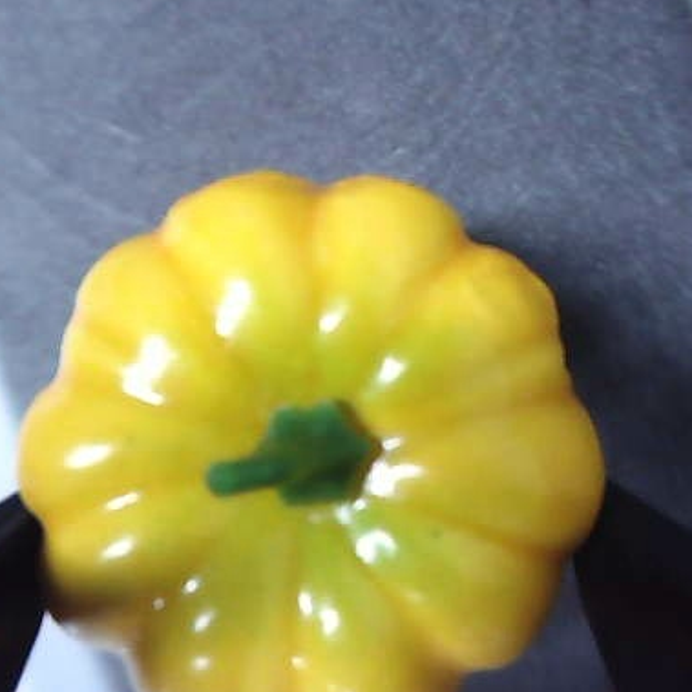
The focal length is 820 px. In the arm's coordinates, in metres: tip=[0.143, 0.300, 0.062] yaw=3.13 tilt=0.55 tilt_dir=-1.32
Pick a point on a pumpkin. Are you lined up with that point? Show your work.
Pumpkin: pixel (309, 450)
Spot straight below the gripper: (318, 499)
Error right in the picture ≈ 0.004 m
Error up in the picture ≈ 0.008 m
Picture right, in the arm's axes = (cos(yaw), sin(yaw)) = (cos(3.13), sin(3.13)) = (-1.000, 0.012)
Picture up, in the arm's axes = (-sin(yaw), cos(yaw)) = (-0.012, -1.000)
Move = error right × picture right + error up × picture up = 0.004 × (-1.000, 0.012) + 0.008 × (-0.012, -1.000) = (-0.004, -0.008) m
Target = tip + move = (0.143, 0.300) + (-0.004, -0.008) = (0.139, 0.292) m
Length of the move = √((-0.004)² + (-0.008)²) = 0.009 m
Lined up (within 0.02 m)? 0.009 < 0.02, so yes
